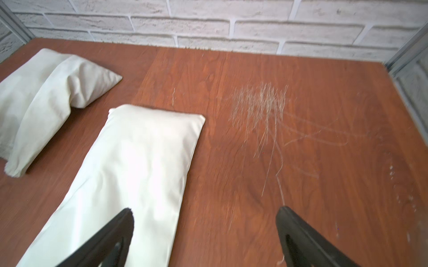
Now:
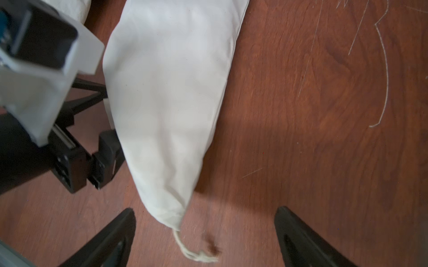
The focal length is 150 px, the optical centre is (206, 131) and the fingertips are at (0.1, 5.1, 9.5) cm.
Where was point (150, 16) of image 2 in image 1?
[116, 167]
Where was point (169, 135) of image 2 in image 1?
out of view
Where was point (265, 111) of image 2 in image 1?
[204, 240]
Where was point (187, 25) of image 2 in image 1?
[148, 171]
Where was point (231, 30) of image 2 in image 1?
[183, 170]
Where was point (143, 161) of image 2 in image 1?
out of view
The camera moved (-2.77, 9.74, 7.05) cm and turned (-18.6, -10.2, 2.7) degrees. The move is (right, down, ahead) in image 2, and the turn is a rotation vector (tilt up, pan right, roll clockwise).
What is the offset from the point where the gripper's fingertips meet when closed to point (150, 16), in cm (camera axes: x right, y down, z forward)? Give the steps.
Same point in image 1: (116, 167)
Lens distortion: small, but non-square pixels can throw off triangulation
Depth by eye ≈ 18.4 cm
Right of the camera ≈ -6.8 cm
Down from the camera ≈ -13.2 cm
Offset = (right, down, depth) - fingertips = (-6.8, -13.2, 18.4) - (0.1, 5.1, 9.5) = (-6.9, -18.3, 8.9) cm
Is that point where the fingertips would close? no
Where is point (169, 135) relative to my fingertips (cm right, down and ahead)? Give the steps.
Same point in image 1: out of view, so can't triangulate
Depth by eye ≈ 16.1 cm
Right of the camera = (x - centre x) * depth / focal length = (169 - 206) * 16.1 / 150 = -4.0 cm
Down from the camera = (y - centre y) * depth / focal length = (135 - 131) * 16.1 / 150 = 0.4 cm
Offset = (right, down, depth) - fingertips = (-4.0, 0.4, 16.1) - (0.1, 5.1, 9.5) = (-4.1, -4.7, 6.6) cm
Is that point where the fingertips would close? no
